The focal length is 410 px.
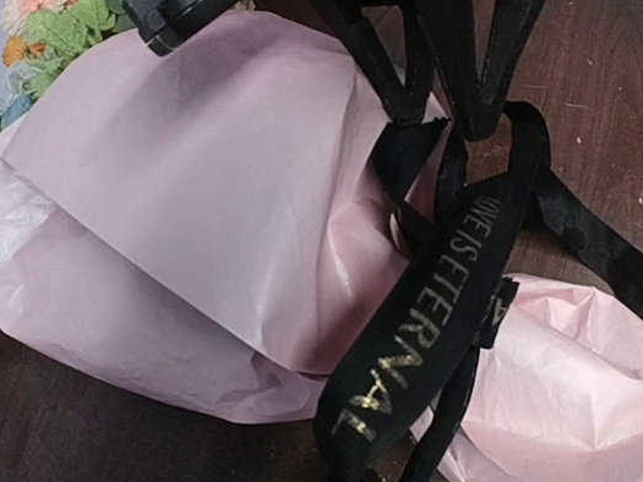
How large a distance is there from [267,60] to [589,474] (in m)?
0.19

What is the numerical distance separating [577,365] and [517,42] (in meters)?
0.13

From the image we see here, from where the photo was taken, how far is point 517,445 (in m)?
0.13

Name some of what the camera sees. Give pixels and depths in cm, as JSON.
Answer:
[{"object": "black ribbon", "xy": [415, 337], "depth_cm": 8.8}]

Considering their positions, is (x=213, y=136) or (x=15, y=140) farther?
(x=15, y=140)

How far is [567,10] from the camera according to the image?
282mm

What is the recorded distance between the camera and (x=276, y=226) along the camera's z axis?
0.13m

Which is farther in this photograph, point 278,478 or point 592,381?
point 278,478

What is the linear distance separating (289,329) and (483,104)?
10.7 centimetres

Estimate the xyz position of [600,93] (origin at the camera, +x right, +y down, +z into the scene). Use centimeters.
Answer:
(19.7, -11.1, 23.6)

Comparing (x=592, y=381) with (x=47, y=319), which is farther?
(x=47, y=319)

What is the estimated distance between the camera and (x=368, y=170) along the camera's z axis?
0.579 ft

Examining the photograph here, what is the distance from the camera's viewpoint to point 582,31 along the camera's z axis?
268mm

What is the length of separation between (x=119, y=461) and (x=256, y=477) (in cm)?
8.7

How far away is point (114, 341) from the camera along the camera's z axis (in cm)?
14.6

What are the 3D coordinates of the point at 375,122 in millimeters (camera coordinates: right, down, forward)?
(23, -53, 178)

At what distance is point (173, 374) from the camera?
144mm

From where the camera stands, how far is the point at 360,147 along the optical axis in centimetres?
17.2
